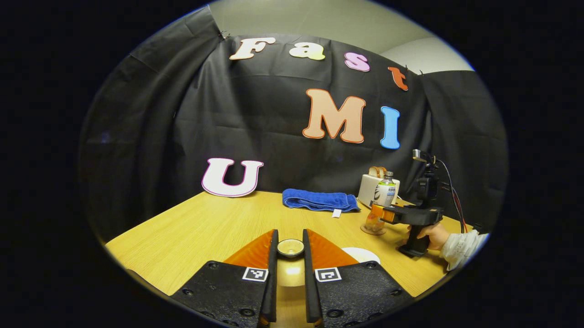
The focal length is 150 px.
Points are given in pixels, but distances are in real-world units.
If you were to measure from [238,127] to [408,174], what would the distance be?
1.16 meters

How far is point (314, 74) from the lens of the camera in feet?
2.28

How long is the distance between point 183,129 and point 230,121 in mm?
285

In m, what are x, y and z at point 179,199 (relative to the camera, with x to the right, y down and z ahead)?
(-0.658, 0.224, 0.645)

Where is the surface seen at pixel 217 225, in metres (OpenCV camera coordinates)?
(-0.202, 0.183, 0.329)

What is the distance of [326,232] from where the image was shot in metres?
0.38

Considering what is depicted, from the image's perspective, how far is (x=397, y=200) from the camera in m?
0.75

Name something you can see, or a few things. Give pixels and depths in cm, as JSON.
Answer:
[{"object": "white toaster", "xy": [368, 187], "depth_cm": 65.1}, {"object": "folded blue towel", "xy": [319, 200], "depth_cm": 61.3}, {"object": "small round lid", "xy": [290, 247], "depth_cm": 11.7}, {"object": "big wooden table", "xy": [196, 228], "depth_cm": 28.2}, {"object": "round coaster", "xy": [373, 229], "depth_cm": 36.8}]

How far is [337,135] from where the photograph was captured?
2.490 ft

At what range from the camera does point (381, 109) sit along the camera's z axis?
732 mm

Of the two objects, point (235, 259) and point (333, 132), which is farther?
point (333, 132)

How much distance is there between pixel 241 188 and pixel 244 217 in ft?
0.80

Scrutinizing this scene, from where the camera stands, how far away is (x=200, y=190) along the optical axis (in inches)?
28.57

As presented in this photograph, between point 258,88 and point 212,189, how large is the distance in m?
0.67

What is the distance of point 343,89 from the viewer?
71.5 centimetres

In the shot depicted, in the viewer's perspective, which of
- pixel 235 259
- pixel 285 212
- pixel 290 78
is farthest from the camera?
pixel 290 78

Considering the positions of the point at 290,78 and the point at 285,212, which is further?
the point at 290,78

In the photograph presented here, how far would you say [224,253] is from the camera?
0.724 feet
